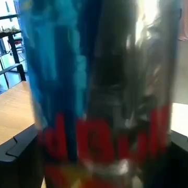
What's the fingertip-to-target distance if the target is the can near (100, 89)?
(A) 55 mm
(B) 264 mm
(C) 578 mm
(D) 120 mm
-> (A) 55 mm
